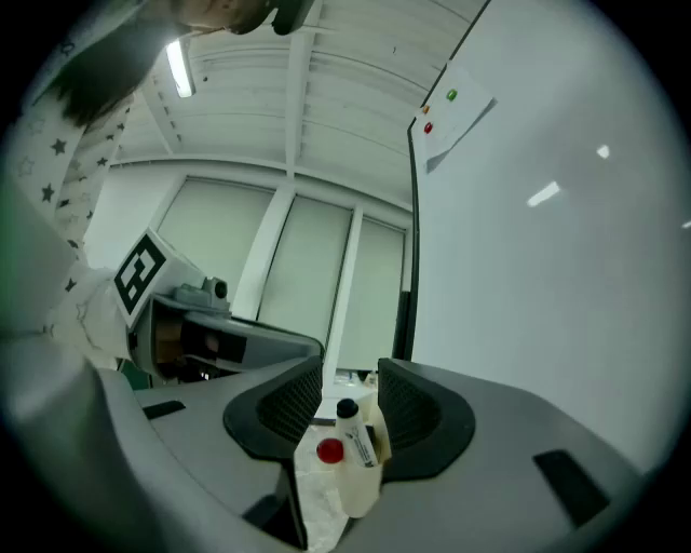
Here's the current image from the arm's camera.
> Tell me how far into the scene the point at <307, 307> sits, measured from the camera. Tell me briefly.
Roughly 5.4 feet.
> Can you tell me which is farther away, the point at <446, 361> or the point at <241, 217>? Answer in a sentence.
I'd go with the point at <241, 217>.
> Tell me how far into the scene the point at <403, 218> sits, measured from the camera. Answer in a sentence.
The camera is 6.3 feet from the point at <403, 218>.
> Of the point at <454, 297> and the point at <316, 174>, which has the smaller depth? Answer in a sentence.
The point at <454, 297> sits closer.
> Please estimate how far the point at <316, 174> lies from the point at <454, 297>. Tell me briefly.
~6.4 feet
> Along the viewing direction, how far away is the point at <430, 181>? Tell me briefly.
About 0.8 feet.
